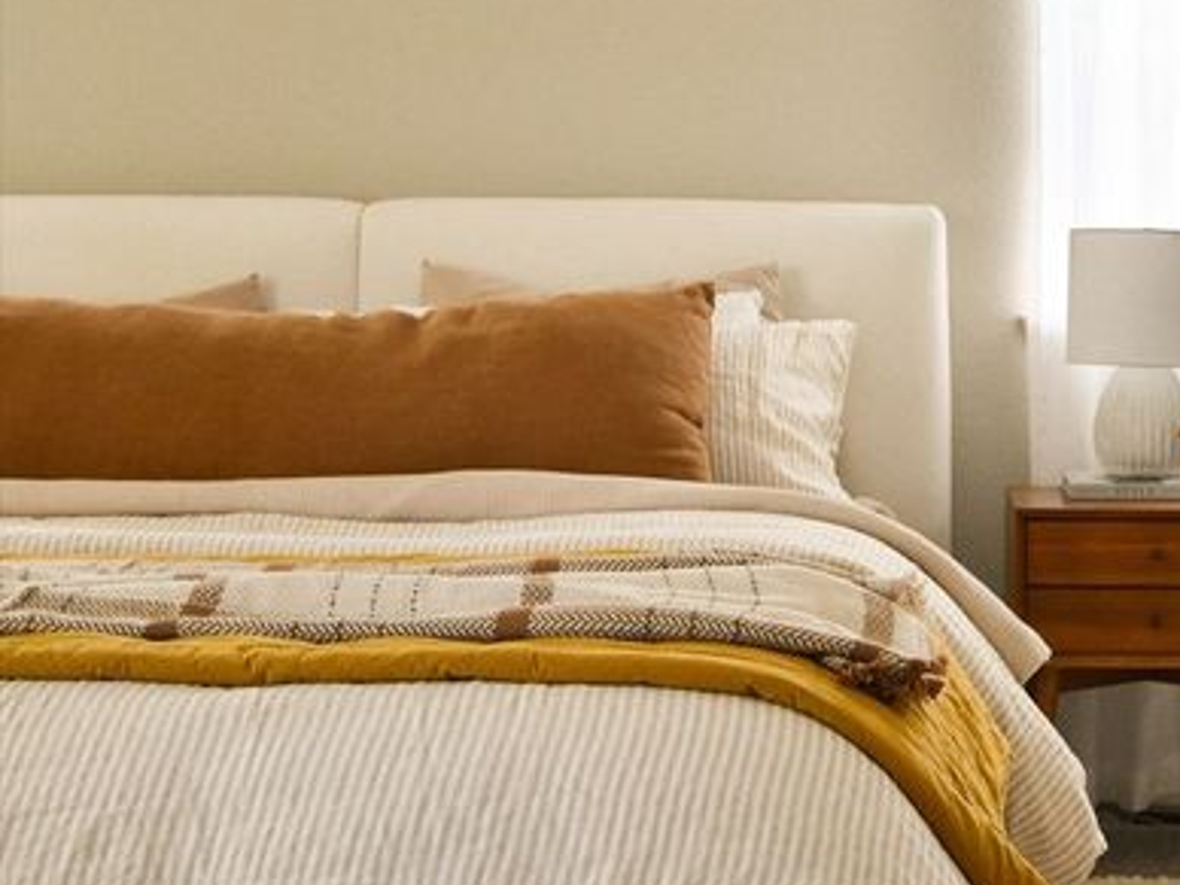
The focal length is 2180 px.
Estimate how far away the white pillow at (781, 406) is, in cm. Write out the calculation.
Edges: (754, 290), (754, 488)
Real span ≈ 31.6 cm
Span in pixels = 488 − 290 = 198 px
Depth = focal length × real span ÷ span in pixels = 2180 × 31.6 ÷ 198 = 347.9 cm
